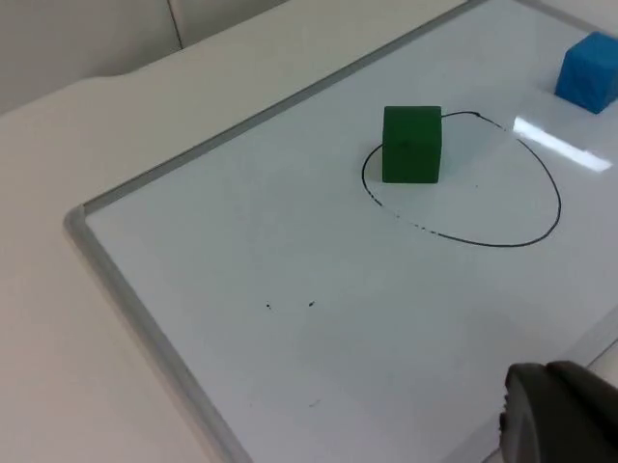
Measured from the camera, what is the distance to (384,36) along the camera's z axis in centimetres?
70.3

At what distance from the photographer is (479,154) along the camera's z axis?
0.55 m

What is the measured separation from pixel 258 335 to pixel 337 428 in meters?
0.09

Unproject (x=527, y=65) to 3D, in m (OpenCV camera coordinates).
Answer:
(0.230, -0.189, 0.639)

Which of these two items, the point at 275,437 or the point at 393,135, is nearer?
the point at 275,437

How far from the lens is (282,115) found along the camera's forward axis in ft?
2.04

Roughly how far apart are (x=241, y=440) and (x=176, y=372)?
0.07m

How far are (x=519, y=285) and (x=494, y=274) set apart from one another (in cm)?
2.0

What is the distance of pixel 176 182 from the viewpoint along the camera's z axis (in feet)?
1.86

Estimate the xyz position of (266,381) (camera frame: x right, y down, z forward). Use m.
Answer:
(-0.033, 0.099, 0.421)

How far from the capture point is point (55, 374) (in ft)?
1.44

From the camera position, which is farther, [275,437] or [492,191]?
[492,191]

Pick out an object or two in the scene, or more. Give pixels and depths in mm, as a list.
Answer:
- blue cube [589, 70]: 559 mm
- green cube [411, 145]: 506 mm

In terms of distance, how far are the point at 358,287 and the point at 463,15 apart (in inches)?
16.57

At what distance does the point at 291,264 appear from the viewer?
0.49 meters

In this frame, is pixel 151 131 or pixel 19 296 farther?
pixel 151 131

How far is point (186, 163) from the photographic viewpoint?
584 mm

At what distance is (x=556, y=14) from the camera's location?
69.9 cm
